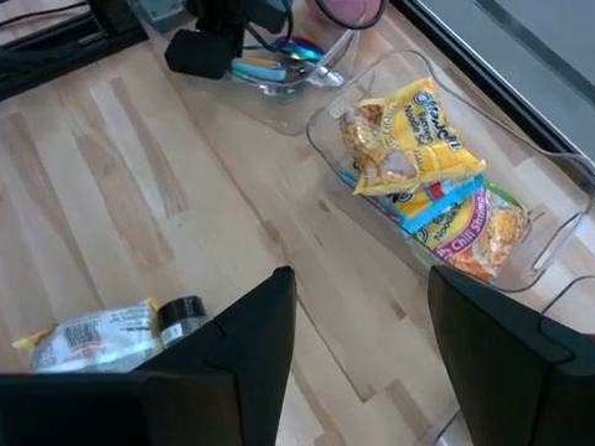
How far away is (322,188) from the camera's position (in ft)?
1.580

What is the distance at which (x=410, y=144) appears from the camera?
381 mm

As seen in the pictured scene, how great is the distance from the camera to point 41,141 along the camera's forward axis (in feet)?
1.764

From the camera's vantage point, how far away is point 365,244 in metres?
0.449

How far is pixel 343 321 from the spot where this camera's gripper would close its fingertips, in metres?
0.321

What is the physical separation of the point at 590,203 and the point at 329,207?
0.307 meters

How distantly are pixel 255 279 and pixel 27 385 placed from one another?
16.09 inches

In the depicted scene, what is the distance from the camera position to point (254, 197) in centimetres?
48.4

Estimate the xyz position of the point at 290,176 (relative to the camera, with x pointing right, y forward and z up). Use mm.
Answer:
(-7, 491, 56)

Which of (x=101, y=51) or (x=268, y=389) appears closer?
(x=268, y=389)

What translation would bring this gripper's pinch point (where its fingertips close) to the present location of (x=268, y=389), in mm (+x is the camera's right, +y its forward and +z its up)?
(-26, -30, -14)

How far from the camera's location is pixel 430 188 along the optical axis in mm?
392

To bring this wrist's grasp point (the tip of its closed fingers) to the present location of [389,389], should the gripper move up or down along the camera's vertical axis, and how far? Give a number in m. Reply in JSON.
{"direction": "down", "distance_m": 0.144}

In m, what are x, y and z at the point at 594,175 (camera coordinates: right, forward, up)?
(0.354, 0.448, 0.057)

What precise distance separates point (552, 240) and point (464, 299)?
42.8 centimetres

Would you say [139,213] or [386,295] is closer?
[386,295]

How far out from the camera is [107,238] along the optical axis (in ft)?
1.557

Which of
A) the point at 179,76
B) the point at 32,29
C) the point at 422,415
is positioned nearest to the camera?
the point at 422,415

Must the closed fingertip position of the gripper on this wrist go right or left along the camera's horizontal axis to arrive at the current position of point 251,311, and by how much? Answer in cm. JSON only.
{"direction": "left", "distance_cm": 2.9}

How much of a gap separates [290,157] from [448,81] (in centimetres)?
24.7

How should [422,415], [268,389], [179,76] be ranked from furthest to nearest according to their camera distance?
[179,76] → [422,415] → [268,389]

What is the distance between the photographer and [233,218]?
18.66 inches

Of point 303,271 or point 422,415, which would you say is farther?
point 303,271

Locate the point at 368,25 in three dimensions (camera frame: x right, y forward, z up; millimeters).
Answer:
(104, 577, 288)

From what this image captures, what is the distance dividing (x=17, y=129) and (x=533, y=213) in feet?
2.145

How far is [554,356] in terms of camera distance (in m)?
0.060

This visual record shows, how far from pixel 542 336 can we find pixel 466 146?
18.67 inches
